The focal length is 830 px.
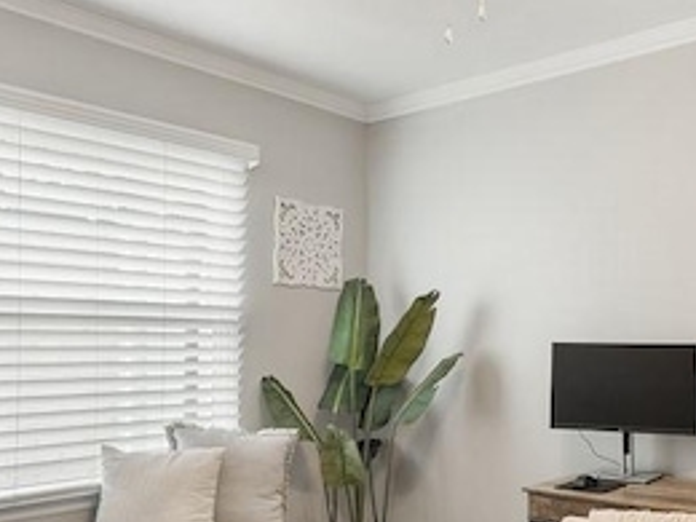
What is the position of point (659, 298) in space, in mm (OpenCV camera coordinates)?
(1234, 142, 3127)

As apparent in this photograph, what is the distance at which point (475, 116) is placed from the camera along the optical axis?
3933 millimetres

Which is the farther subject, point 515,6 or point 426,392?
point 426,392

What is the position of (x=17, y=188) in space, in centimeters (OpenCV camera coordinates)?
(-115, -24, 334)

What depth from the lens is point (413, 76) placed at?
3949mm

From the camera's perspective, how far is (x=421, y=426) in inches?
158

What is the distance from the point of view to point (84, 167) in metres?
3.51

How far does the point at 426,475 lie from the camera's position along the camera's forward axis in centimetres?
396

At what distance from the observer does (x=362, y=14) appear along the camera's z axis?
3293 millimetres

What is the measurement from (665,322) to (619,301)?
228mm

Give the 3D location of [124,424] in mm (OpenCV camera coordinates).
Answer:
(-865, 667, 3516)

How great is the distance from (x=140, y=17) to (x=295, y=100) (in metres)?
0.86

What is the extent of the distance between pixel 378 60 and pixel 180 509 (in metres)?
2.03

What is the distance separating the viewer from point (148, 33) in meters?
3.68

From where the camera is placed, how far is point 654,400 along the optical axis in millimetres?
2879

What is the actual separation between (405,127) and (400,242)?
22.7 inches

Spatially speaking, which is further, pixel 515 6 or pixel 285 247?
pixel 285 247

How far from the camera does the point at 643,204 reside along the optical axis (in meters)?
3.22

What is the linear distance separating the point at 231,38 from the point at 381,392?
1.66 m

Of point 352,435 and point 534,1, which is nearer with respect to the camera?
point 534,1

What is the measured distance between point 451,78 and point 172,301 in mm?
1601
